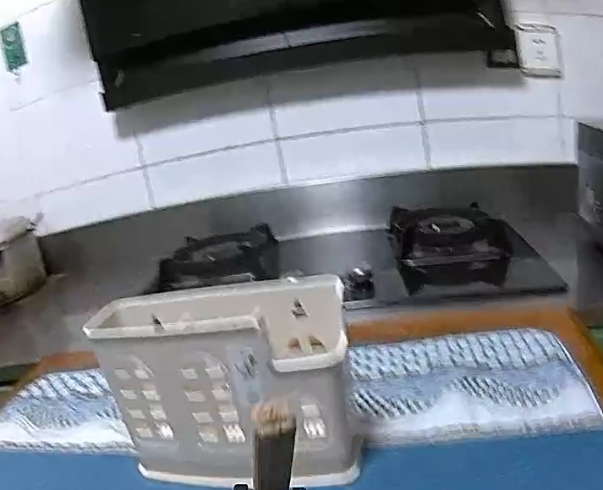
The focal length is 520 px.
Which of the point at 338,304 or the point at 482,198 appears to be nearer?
the point at 338,304

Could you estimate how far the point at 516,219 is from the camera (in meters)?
1.09

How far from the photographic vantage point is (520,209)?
3.683 ft

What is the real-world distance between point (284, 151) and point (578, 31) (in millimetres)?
754

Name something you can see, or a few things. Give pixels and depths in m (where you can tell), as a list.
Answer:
- utensil holder (229,388): 0.352 m
- gas hob (348,254)

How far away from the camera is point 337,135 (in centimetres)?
115.8

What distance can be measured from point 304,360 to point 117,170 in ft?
3.37

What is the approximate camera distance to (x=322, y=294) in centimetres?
38.0

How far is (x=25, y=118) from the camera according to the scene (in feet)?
3.96

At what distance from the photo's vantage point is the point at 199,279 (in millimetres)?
949

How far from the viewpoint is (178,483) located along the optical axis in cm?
38.9

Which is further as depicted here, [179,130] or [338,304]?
[179,130]

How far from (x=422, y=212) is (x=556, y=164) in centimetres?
38.1

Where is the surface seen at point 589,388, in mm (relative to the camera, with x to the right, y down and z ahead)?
(273, 117, 421)

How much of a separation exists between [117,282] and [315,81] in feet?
2.05

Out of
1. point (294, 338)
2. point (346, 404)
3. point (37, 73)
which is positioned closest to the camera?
point (346, 404)

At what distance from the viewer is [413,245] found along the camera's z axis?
0.91 m

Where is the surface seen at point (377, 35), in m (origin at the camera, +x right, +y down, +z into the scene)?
(0.161, -0.447, 1.028)
